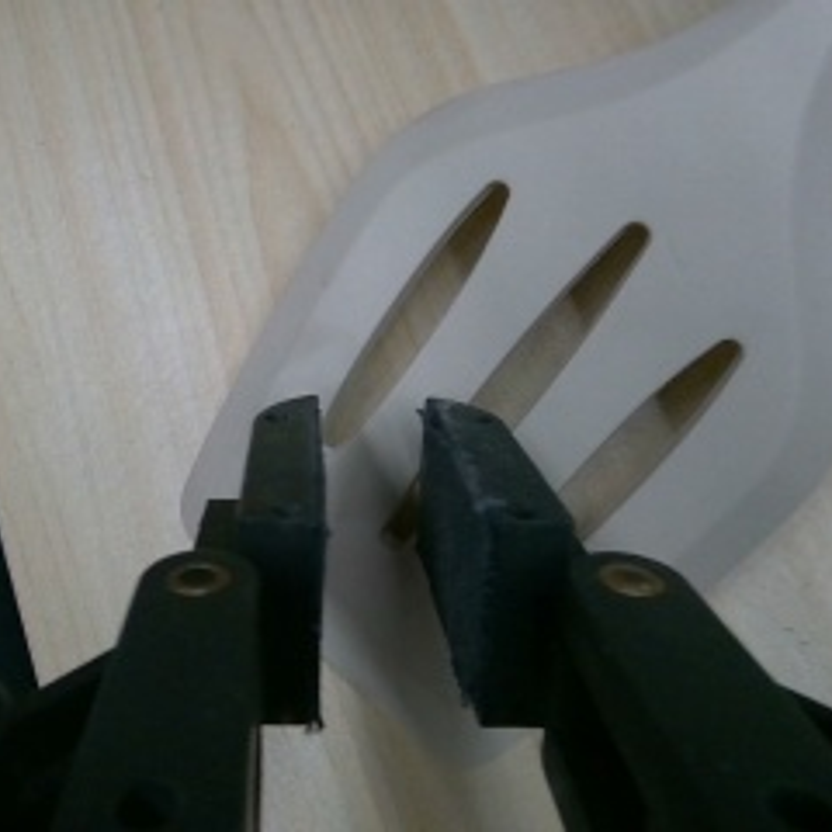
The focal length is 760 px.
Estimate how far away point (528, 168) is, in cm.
12.3
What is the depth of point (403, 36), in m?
0.135
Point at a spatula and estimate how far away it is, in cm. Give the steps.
Location: (577, 268)
Edge pixels: (408, 129), (791, 506)
Size in pixels = √((791 − 408)² + (506 − 129)²) = 537 px
Physical size ≈ 8.5 cm
Depth = focal length × physical size ÷ size in pixels = 760 × 8.5 ÷ 537 = 12.0 cm
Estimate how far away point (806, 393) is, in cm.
11.2
